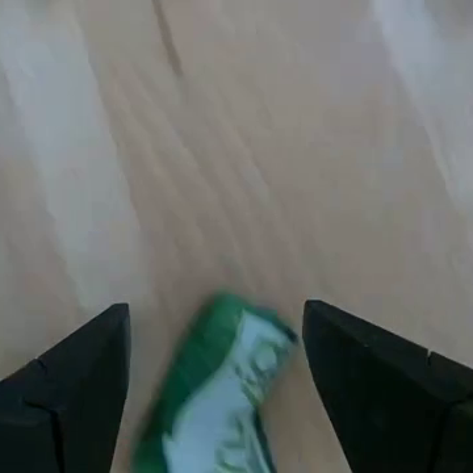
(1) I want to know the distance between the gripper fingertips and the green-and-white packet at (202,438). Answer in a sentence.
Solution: Distance from the claw tips to the green-and-white packet at (202,438) is estimated at 0.029 metres.
